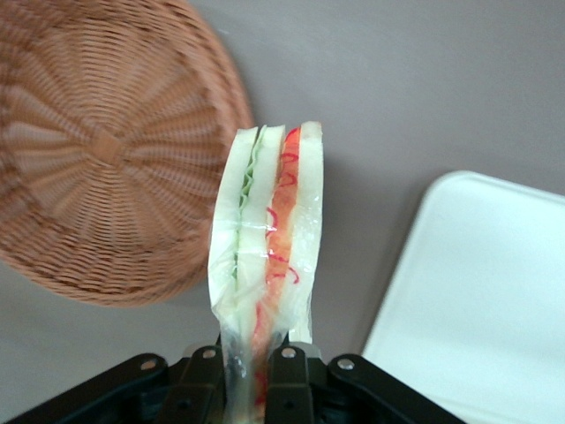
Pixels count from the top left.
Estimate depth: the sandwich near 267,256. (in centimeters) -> The sandwich near 267,256 is at a depth of 14 cm.
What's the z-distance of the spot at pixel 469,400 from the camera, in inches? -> The spot at pixel 469,400 sits 15 in from the camera.
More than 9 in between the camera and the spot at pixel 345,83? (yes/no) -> Yes
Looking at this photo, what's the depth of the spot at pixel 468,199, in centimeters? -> Looking through the camera, the spot at pixel 468,199 is about 32 cm away.
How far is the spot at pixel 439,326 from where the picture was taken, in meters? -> The spot at pixel 439,326 has a depth from the camera of 0.36 m.
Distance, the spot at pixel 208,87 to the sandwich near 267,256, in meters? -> The distance separating the spot at pixel 208,87 and the sandwich near 267,256 is roughly 0.21 m.
